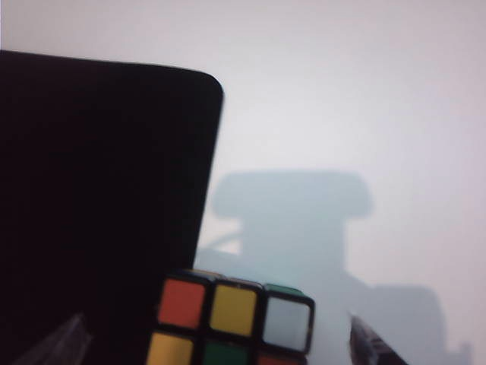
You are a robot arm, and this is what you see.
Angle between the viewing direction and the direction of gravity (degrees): 14
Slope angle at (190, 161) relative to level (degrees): 1
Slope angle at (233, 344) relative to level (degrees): 1
